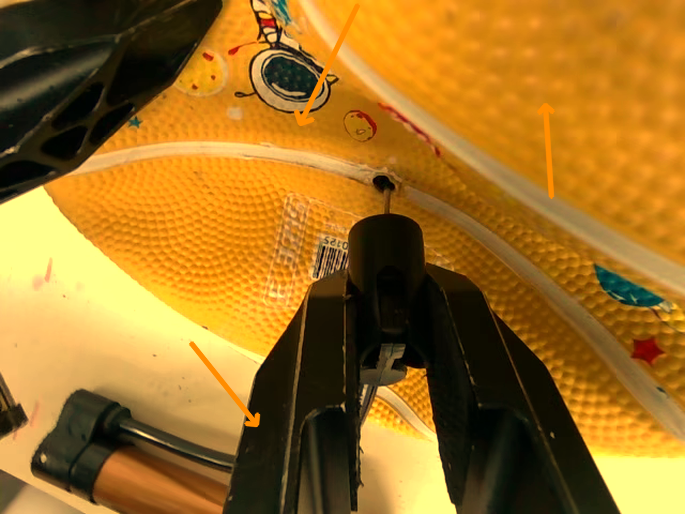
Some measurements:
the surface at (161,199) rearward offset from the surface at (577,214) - 0.060 m
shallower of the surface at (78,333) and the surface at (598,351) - the surface at (598,351)
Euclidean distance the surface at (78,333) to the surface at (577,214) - 0.268 m
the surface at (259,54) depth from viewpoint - 0.087 m
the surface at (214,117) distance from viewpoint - 0.102 m
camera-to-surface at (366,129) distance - 0.100 m
